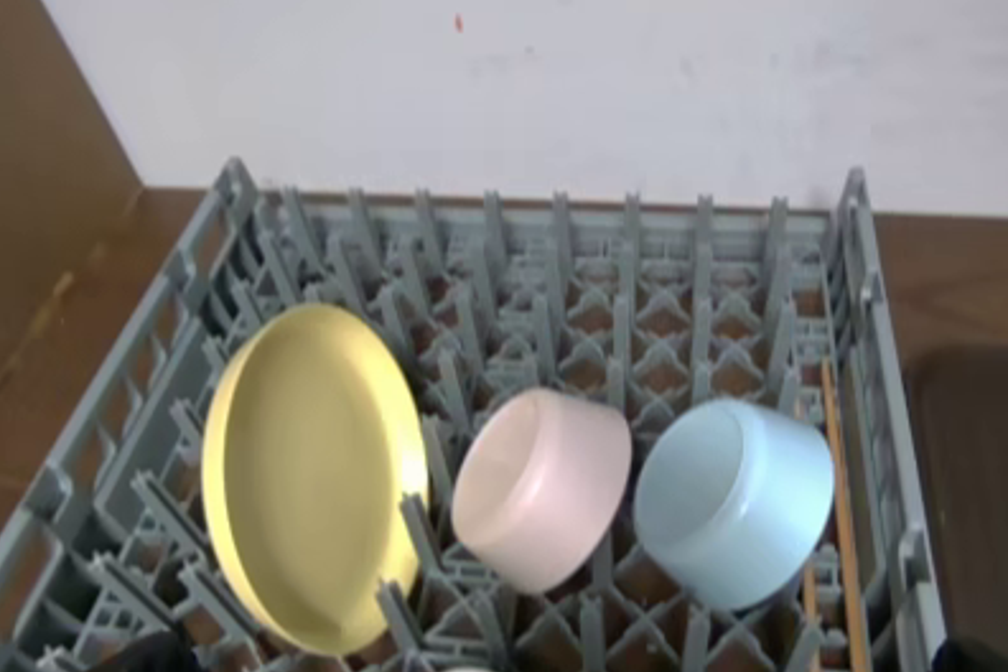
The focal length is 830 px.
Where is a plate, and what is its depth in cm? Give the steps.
Location: (316, 449)
Edge pixels: (314, 306), (314, 650)
Size in pixels = 650 − 306 = 344 px
Actual size ≈ 17.8 cm
Distance from the camera = focal length × actual size ÷ size in pixels = 830 × 17.8 ÷ 344 = 42.9 cm
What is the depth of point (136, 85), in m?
0.72
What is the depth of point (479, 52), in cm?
65.3
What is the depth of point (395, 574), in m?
0.49
